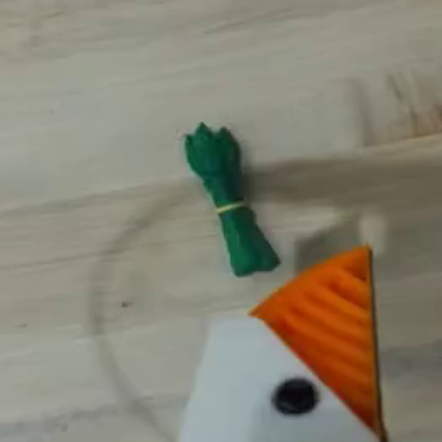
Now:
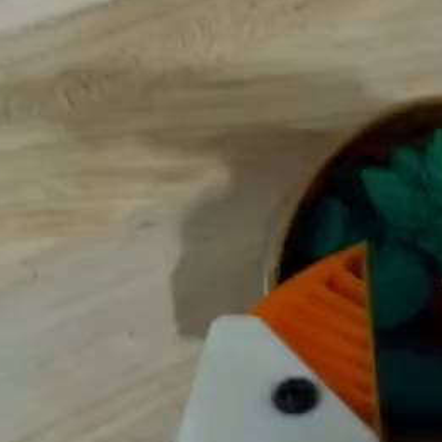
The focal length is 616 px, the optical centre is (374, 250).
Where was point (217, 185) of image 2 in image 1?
out of view
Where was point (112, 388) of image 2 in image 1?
out of view
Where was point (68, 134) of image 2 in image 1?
out of view
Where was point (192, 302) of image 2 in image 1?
out of view
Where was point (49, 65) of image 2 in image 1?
out of view
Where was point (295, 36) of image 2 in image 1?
out of view
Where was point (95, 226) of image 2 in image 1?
out of view
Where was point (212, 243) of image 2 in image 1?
out of view
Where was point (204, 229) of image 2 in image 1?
out of view
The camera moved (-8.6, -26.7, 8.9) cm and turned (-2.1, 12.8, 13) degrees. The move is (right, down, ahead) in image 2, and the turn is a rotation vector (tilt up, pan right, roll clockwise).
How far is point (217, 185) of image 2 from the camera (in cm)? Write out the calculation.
Match in image 1: out of view, so can't triangulate
Depth by eye ~ 28.7 cm
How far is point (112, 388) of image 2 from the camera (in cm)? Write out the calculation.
Match in image 1: out of view, so can't triangulate
Depth by eye ~ 27.8 cm
